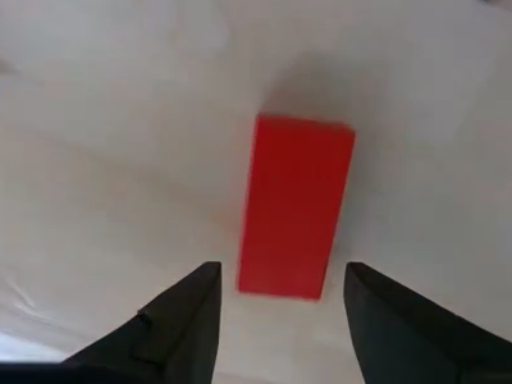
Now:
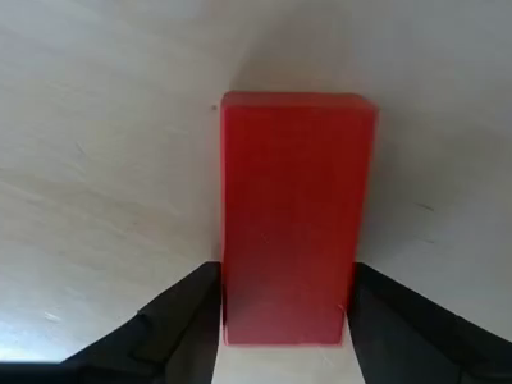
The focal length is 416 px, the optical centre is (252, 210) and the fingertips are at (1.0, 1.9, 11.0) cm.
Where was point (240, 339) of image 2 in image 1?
[246, 289]
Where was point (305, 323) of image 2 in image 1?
[296, 282]
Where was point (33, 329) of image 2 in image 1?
[93, 271]
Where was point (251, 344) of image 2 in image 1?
[255, 293]
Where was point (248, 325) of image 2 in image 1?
[254, 280]
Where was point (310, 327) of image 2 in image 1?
[300, 285]
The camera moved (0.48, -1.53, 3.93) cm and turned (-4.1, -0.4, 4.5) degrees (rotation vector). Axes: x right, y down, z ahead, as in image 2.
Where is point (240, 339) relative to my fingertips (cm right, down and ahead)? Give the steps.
Same point in image 1: (246, 289)
Lens distortion: small
Corrected for the turn = (246, 289) rotated by (4.1, 0.4, -4.5) degrees = (254, 259)
Shift in y = 259 - 339 = -80 px
Pixels from centre = 259 - 210 = 49 px
Depth = (focal length * move down - pixels from centre * move ahead) / shift = (416 * (-1.53) - 49 * 3.93) / (-80) = (-636.48 - 192.57) / (-80) = -829.05 / (-80) = 10.4 cm
Right of the camera = (x - centre x) * depth / focal length = (240 - 252) * 10.4 / 416 = -0.3 cm
Down from the camera = (y - centre y) * depth / focal length = (339 - 210) * 10.4 / 416 = 3.2 cm
From the fingertips = (right, down, depth) - fingertips = (-0.3, 3.2, 10.4) - (1.0, 1.9, 11.0) = (-1.3, 1.3, -0.6) cm
Between the fingers? maybe
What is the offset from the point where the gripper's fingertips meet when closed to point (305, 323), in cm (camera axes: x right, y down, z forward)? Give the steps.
Same point in image 1: (296, 282)
Lens distortion: small
Corrected for the turn = (296, 282) rotated by (4.1, 0.4, -4.5) degrees = (303, 248)
Shift in y = 248 - 323 = -75 px
Pixels from centre = 248 - 210 = 38 px
Depth = (focal length * move down - pixels from centre * move ahead) / shift = (416 * (-1.53) - 38 * 3.93) / (-75) = (-636.48 - 149.34) / (-75) = -785.82 / (-75) = 10.5 cm
Right of the camera = (x - centre x) * depth / focal length = (305 - 252) * 10.5 / 416 = 1.3 cm
Down from the camera = (y - centre y) * depth / focal length = (323 - 210) * 10.5 / 416 = 2.9 cm
From the fingertips = (right, down, depth) - fingertips = (1.3, 2.9, 10.5) - (1.0, 1.9, 11.0) = (0.3, 1.0, -0.5) cm
Between the fingers? yes
